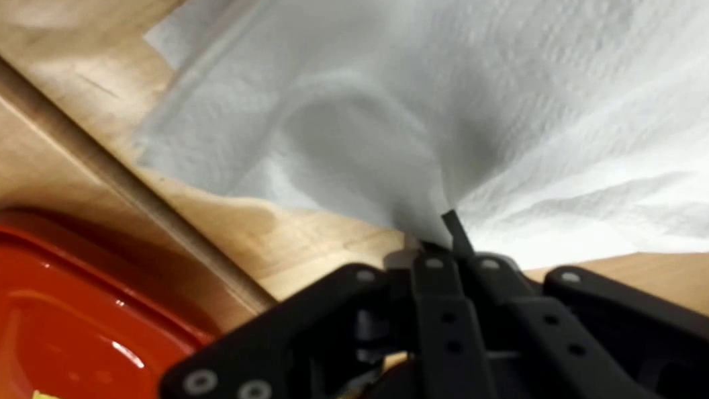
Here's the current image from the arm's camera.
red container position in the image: column 72, row 328
